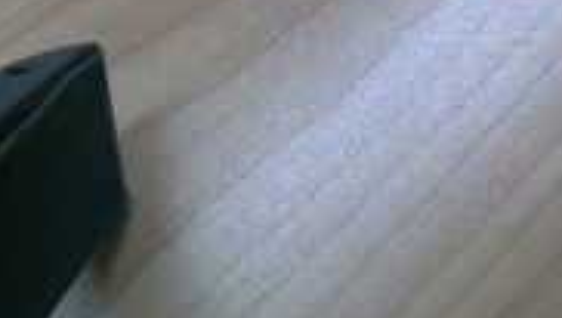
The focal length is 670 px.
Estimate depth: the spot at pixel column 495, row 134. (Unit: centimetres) 9.7
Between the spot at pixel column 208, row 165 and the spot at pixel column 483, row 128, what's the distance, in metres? 0.041
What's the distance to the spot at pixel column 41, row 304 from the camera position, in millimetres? 78
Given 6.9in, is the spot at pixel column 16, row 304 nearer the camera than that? Yes
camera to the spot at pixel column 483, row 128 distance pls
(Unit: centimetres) 9.7
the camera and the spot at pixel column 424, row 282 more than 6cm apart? Yes
